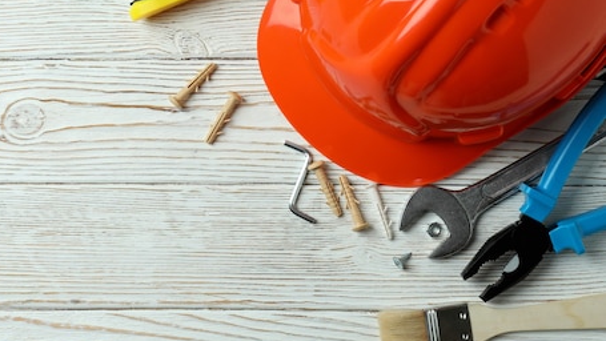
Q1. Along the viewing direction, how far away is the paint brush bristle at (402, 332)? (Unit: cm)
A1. The paint brush bristle at (402, 332) sits about 101.2 cm away.

